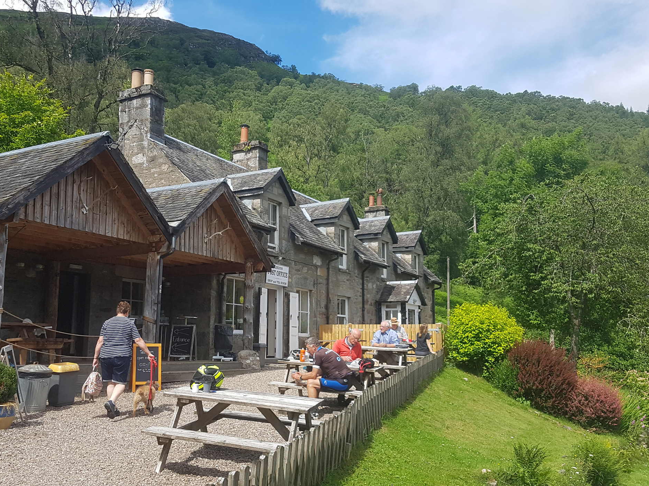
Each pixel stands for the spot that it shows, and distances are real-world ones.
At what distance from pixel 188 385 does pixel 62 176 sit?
470 cm

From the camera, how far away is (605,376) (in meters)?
24.0

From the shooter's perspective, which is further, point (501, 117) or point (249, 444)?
point (501, 117)

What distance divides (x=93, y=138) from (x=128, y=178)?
98 cm

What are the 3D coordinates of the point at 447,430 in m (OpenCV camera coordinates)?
(2.43, 3.72, 11.91)

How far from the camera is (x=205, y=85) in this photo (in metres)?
63.8

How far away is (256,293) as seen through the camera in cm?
1841

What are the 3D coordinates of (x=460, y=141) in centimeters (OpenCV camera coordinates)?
(1178, -890, 5246)

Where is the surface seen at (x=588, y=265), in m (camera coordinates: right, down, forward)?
(9.55, 0.84, 22.15)

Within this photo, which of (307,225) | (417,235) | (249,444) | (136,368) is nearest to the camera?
(249,444)

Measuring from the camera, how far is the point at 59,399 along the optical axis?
29.5 feet

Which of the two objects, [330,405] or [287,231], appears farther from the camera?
[287,231]

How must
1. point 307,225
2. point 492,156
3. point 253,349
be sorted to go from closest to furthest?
point 253,349 < point 307,225 < point 492,156

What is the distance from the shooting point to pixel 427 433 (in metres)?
10.7

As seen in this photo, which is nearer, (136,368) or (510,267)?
(136,368)

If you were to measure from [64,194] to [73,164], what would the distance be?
59 cm

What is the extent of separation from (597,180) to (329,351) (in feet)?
64.6

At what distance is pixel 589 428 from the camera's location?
59.1 ft

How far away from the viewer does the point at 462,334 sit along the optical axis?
792 inches

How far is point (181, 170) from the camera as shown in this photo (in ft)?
57.6

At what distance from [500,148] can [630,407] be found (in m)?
43.0

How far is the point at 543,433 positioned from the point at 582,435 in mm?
2279

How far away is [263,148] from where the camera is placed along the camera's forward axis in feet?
81.1
